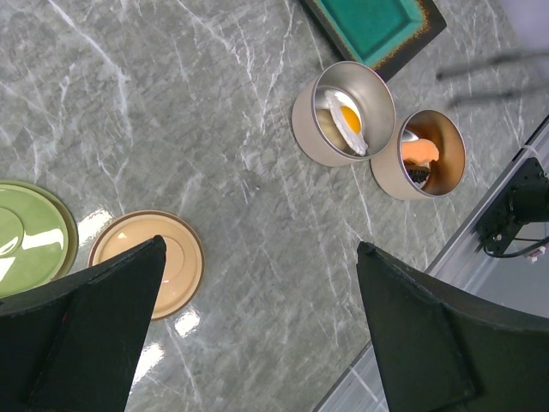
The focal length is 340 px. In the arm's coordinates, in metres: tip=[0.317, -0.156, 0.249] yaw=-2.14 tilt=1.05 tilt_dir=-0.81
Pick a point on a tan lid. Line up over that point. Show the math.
Tan lid: at (134, 227)
Going straight down, the gripper lands at: (190, 247)
Error right in the image ≈ -0.056 m
Error up in the image ≈ 0.019 m
Image right, in the arm's axes = (cos(yaw), sin(yaw)) = (cos(-2.14), sin(-2.14)) = (-0.539, -0.842)
Image up, in the arm's axes = (-sin(yaw), cos(yaw)) = (0.842, -0.539)
Move = error right * image right + error up * image up = -0.056 * (-0.539, -0.842) + 0.019 * (0.842, -0.539) = (0.046, 0.037) m
New position = tip + move = (0.317, -0.156) + (0.046, 0.037) = (0.363, -0.119) m
Distance to move = sqrt(0.046^2 + 0.037^2) = 0.059 m
Lined up already (within 0.02 m)? 0.059 >= 0.02, so no
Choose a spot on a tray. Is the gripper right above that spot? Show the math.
Tray: at (376, 33)
Going straight down, the gripper lands at: (190, 247)
Error right in the image ≈ 0.247 m
Error up in the image ≈ 0.303 m
Image right, in the arm's axes = (cos(yaw), sin(yaw)) = (cos(-2.14), sin(-2.14)) = (-0.539, -0.842)
Image up, in the arm's axes = (-sin(yaw), cos(yaw)) = (0.842, -0.539)
Move = error right * image right + error up * image up = 0.247 * (-0.539, -0.842) + 0.303 * (0.842, -0.539) = (0.122, -0.371) m
New position = tip + move = (0.317, -0.156) + (0.122, -0.371) = (0.439, -0.527) m
Distance to move = sqrt(0.122^2 + (-0.371)^2) = 0.391 m
Lined up (within 0.02 m)? 0.391 >= 0.02, so no
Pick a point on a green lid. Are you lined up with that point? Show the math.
Green lid: at (33, 227)
Going straight down, the gripper lands at: (190, 247)
Error right in the image ≈ -0.143 m
Error up in the image ≈ 0.016 m
Image right, in the arm's axes = (cos(yaw), sin(yaw)) = (cos(-2.14), sin(-2.14)) = (-0.539, -0.842)
Image up, in the arm's axes = (-sin(yaw), cos(yaw)) = (0.842, -0.539)
Move = error right * image right + error up * image up = -0.143 * (-0.539, -0.842) + 0.016 * (0.842, -0.539) = (0.091, 0.112) m
New position = tip + move = (0.317, -0.156) + (0.091, 0.112) = (0.408, -0.044) m
Distance to move = sqrt(0.091^2 + 0.112^2) = 0.144 m
Lined up (within 0.02 m)? 0.144 >= 0.02, so no
